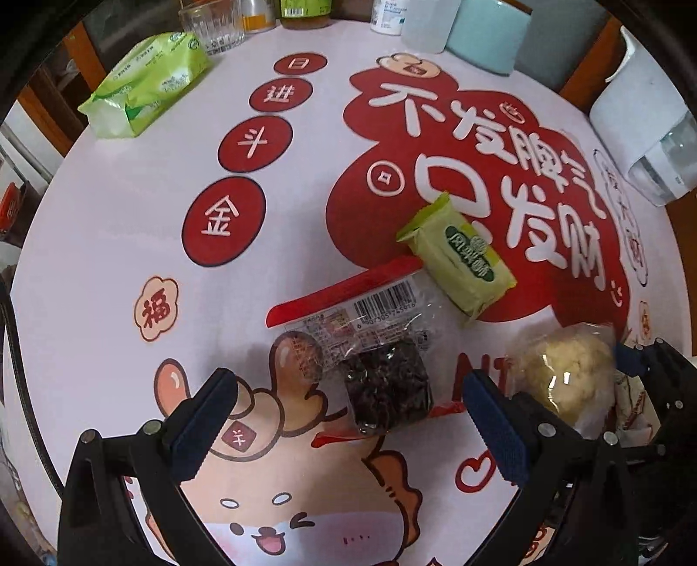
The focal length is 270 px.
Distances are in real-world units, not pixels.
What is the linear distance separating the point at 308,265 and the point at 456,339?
0.301 ft

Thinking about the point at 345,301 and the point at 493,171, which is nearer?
the point at 345,301

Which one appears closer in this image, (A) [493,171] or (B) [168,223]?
(B) [168,223]

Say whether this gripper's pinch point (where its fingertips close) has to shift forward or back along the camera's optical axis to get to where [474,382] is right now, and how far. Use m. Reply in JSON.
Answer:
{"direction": "back", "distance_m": 0.032}

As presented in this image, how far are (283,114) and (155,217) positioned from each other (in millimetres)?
124

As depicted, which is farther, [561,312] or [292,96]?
[292,96]

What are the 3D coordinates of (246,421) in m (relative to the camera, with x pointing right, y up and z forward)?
(-0.052, -0.066, 0.121)

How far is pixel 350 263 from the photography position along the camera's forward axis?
0.15 meters

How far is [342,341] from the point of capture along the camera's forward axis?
0.443 feet

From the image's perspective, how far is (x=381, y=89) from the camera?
19.1 cm

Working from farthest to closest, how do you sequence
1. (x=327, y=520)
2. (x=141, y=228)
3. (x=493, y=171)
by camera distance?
1. (x=493, y=171)
2. (x=141, y=228)
3. (x=327, y=520)

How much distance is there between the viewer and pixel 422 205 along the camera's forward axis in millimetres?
160

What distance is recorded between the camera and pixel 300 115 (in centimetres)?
17.4

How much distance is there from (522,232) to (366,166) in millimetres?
123

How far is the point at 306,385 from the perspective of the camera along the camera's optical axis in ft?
0.42

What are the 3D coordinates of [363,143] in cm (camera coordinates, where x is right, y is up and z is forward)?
(1.3, 10.8, 16.9)

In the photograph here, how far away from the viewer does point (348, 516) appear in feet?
0.36

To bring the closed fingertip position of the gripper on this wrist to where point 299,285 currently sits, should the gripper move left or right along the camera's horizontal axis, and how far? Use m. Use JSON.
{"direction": "left", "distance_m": 0.025}

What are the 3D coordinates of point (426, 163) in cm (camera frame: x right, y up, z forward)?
(5.7, 9.4, 16.9)

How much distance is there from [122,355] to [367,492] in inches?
6.59

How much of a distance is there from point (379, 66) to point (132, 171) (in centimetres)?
26.0

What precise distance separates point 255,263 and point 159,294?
0.214 feet

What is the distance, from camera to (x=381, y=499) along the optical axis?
0.12m

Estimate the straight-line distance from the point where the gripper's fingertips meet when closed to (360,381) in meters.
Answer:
0.02

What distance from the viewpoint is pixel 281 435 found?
0.398 ft

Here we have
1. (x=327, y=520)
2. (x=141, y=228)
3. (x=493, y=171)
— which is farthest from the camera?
(x=493, y=171)

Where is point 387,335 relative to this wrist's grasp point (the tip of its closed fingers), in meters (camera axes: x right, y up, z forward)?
(0.021, 0.014, 0.005)
